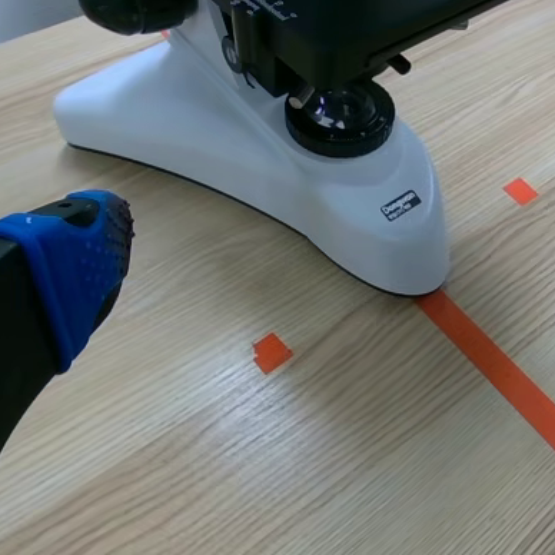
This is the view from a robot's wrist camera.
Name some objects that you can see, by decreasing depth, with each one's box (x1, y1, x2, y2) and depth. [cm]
orange tape: [504, 177, 539, 206], 40.8 cm
orange tape: [253, 333, 292, 375], 32.6 cm

